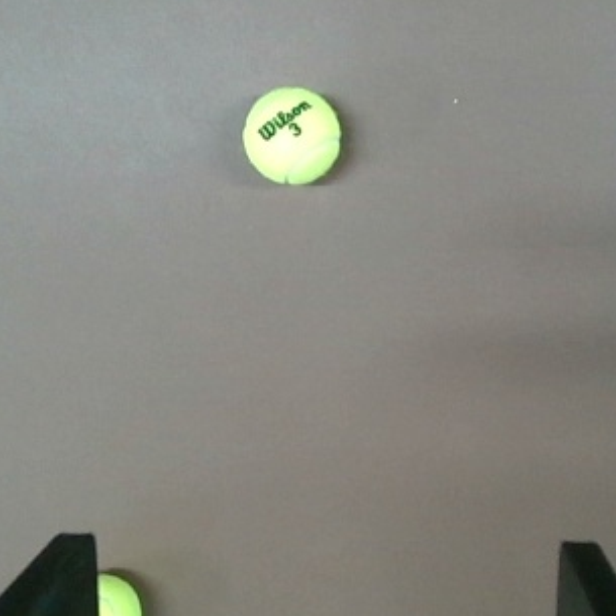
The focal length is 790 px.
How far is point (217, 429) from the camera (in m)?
0.635
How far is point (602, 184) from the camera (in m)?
0.596
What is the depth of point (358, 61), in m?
0.583
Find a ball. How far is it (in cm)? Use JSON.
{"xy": [293, 128], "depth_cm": 53.3}
